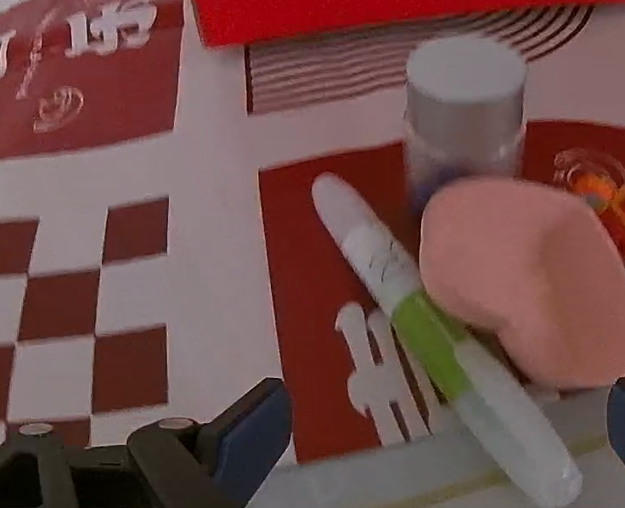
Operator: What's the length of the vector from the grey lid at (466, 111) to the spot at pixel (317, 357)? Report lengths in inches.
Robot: A straight line from the grey lid at (466, 111) to the spot at pixel (317, 357) would be 3.6 inches long.
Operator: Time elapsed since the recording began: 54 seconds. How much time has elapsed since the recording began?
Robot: A total of 54 seconds has elapsed since the recording began.
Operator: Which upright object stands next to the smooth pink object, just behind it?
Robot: A small cylindrical container
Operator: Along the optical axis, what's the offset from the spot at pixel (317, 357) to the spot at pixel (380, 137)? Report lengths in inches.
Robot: From the viewpoint, the spot at pixel (380, 137) is farther than the spot at pixel (317, 357) by approximately 2.5 inches.
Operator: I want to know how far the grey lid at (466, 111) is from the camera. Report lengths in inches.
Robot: Looking through the camera, the grey lid at (466, 111) is about 7.1 inches away.
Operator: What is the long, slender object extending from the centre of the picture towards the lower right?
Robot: A white and green pen-like object
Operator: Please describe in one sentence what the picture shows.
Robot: A white and green pen-like object, a smooth pink object and a small cylindrical container with a grey lid lie on a red and white patterned surface, with dark gripper parts at the lower edge.
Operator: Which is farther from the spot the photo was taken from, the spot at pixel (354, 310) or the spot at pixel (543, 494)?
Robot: For the spot at pixel (354, 310) versus the spot at pixel (543, 494), the deeper object is the spot at pixel (354, 310).
